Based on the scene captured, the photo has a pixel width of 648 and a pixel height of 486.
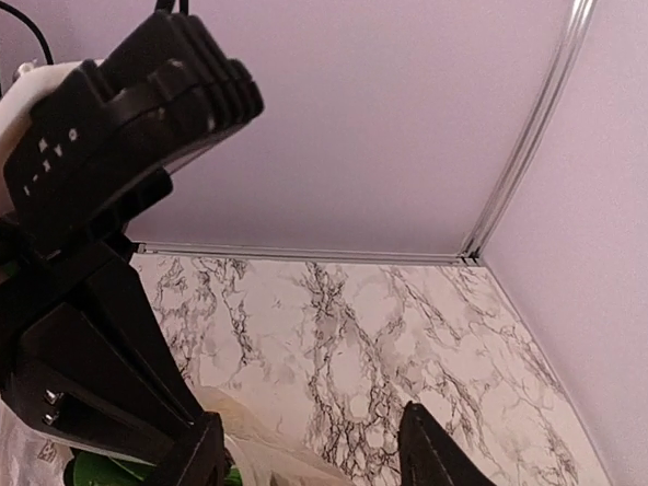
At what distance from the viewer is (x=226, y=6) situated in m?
0.395

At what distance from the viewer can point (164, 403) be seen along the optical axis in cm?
10.1

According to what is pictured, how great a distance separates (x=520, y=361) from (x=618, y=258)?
22.0 cm

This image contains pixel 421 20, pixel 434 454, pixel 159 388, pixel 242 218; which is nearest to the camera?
pixel 434 454

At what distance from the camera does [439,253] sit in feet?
2.534

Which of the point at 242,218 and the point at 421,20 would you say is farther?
the point at 242,218

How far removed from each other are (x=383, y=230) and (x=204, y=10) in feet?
1.571

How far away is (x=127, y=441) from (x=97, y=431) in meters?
0.012

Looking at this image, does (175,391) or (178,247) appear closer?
(175,391)

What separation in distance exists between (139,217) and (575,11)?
832 millimetres

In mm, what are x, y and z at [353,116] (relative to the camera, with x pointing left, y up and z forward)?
(-44, 187, 540)

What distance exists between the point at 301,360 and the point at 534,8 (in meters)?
0.655

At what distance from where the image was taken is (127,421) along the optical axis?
0.301 feet

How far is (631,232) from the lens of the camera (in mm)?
427

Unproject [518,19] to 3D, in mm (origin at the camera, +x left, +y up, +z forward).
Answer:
(-322, 362, 486)

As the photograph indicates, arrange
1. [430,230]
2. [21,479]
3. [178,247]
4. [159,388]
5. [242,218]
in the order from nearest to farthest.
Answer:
[159,388] → [21,479] → [178,247] → [242,218] → [430,230]

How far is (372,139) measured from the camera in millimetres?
572

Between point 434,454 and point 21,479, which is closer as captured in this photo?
point 434,454

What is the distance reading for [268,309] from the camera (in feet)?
1.628

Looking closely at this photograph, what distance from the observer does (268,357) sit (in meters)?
0.437

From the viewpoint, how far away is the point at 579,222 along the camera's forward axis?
0.522 m

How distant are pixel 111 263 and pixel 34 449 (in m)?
0.333

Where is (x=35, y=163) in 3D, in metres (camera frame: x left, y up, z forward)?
(0.050, 0.014, 0.052)
